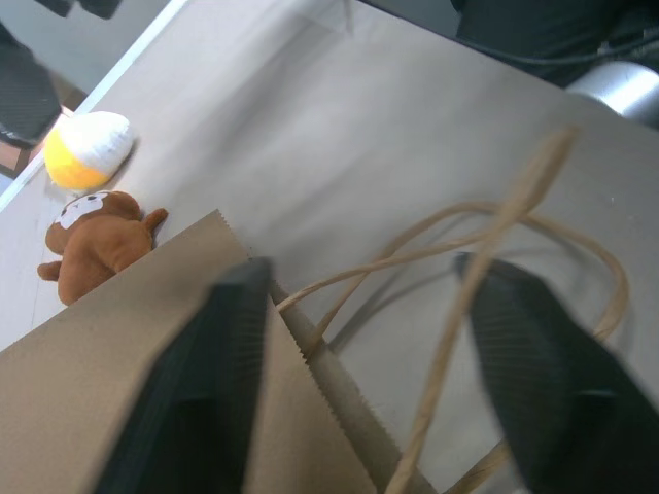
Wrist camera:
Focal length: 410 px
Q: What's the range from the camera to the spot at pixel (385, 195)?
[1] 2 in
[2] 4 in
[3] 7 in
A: [3]
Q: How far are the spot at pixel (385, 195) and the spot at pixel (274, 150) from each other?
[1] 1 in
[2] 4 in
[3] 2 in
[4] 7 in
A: [2]
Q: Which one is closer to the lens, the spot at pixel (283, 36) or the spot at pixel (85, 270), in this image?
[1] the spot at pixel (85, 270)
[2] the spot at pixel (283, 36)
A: [1]
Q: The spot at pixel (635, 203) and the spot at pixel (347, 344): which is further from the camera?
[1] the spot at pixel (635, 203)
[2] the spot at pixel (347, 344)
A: [2]
